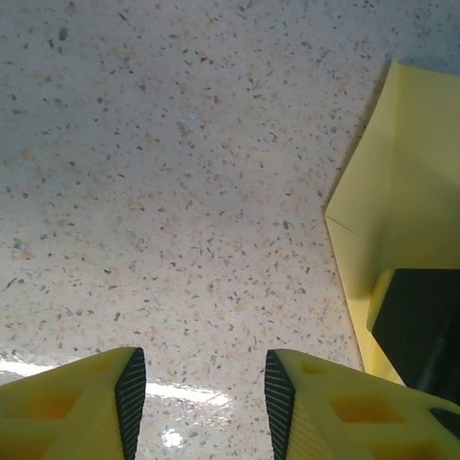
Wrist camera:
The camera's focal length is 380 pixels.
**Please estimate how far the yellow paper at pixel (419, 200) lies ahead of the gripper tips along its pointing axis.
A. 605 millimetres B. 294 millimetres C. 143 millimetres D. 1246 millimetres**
C.

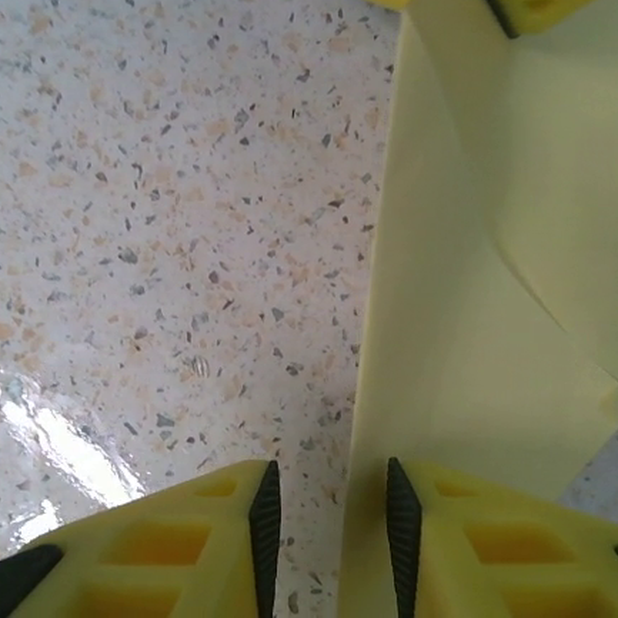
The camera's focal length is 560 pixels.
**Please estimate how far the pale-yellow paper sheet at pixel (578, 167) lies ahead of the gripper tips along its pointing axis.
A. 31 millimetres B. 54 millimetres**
B.

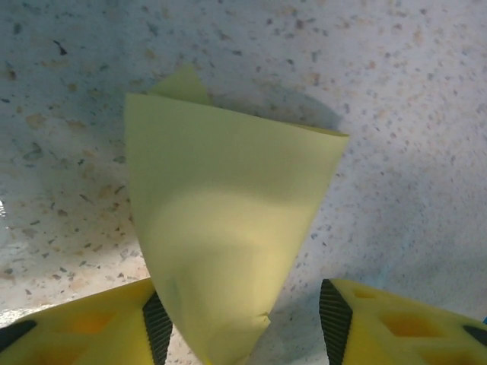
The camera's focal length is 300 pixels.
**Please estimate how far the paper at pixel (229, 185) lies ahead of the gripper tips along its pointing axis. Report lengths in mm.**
19 millimetres

